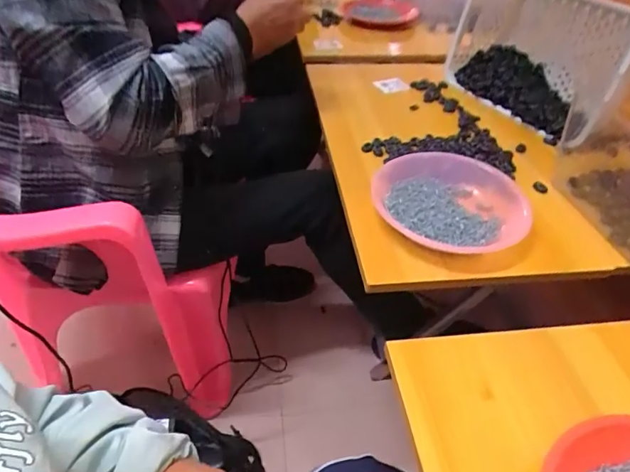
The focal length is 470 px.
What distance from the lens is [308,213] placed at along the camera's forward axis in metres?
0.758

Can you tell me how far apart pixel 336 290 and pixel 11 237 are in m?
0.762

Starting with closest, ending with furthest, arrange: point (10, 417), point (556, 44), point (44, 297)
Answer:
1. point (10, 417)
2. point (44, 297)
3. point (556, 44)

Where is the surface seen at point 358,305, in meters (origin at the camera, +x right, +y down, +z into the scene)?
(0.098, 0.156, 1.047)

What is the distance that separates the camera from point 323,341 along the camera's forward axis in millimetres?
1074

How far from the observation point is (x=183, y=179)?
0.727 metres

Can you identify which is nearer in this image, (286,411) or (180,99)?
(180,99)

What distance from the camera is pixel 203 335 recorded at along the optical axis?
82.0 cm

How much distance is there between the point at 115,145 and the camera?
560 millimetres

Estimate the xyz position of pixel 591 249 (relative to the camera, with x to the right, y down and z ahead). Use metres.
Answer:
(0.336, 0.017, 0.566)

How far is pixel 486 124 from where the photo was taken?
777 mm

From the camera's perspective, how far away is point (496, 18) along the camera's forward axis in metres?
0.859

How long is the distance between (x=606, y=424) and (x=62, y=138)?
25.16 inches

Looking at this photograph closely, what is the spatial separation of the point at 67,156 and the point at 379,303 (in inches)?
26.97

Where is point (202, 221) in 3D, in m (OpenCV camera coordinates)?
(-0.181, -0.023, 0.749)

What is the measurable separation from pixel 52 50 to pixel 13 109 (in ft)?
0.378

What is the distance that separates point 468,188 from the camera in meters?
0.634

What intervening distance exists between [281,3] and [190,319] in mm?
516

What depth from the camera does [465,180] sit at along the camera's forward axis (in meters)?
0.644

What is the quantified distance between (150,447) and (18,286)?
59.1cm

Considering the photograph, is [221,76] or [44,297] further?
[44,297]

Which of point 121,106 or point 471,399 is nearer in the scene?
point 471,399

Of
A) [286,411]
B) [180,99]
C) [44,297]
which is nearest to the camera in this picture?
[180,99]
